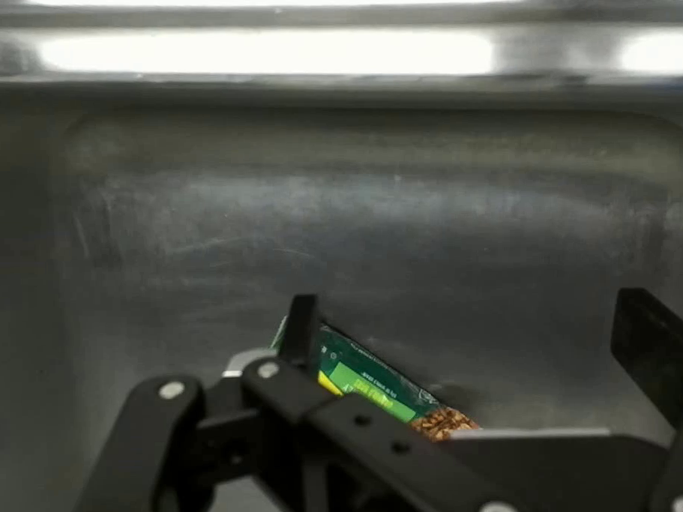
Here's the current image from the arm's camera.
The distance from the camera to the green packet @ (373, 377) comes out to 31.8cm.
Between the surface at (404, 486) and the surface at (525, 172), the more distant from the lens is the surface at (525, 172).
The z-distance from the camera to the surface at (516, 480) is 8.4cm.
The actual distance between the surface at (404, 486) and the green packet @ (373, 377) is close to 24.5cm.
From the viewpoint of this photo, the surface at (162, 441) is 9.3cm away.
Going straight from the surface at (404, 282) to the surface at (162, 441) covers 23.2cm.
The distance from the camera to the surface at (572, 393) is 31.4cm.
